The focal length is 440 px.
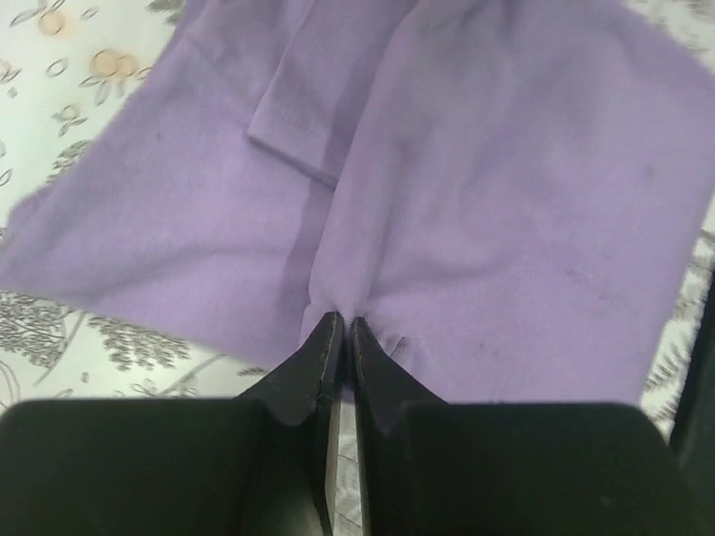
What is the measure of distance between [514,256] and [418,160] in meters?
0.06

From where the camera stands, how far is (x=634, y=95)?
216 millimetres

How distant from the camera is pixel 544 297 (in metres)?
0.20

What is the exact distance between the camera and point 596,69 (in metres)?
0.21

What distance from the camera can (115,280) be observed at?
16.5 centimetres

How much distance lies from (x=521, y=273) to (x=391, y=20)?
125 millimetres

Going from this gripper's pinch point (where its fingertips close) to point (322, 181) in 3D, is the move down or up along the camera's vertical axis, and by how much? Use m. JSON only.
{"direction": "up", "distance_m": 0.055}

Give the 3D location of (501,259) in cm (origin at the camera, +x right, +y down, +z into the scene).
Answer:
(6.7, -0.5, 19.3)

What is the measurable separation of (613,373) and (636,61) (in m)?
0.16

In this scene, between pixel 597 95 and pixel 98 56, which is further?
pixel 597 95

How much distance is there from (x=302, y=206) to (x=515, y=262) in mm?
97

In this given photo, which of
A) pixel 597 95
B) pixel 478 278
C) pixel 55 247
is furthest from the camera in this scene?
pixel 597 95

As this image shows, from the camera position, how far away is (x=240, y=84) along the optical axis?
0.18 m

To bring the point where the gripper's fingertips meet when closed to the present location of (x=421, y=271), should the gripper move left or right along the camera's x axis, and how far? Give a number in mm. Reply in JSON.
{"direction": "right", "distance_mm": 32}

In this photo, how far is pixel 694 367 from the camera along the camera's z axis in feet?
0.80

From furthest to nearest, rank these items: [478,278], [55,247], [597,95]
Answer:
[597,95]
[478,278]
[55,247]

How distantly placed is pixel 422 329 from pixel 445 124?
3.54 inches

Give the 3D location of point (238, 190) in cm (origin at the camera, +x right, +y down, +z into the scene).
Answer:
(-4.4, -3.2, 17.4)

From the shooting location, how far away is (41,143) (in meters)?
0.17

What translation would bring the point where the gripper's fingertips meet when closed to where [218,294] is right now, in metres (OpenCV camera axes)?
(-0.050, -0.009, 0.022)

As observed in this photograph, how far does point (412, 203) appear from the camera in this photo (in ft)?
0.60

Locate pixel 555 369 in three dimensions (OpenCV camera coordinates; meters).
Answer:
(0.094, 0.044, 0.198)

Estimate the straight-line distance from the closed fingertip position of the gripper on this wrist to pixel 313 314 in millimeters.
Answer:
20

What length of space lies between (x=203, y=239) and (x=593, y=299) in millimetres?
177

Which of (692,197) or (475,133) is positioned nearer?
(475,133)

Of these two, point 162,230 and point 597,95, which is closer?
point 162,230

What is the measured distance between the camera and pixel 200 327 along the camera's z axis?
17.2cm
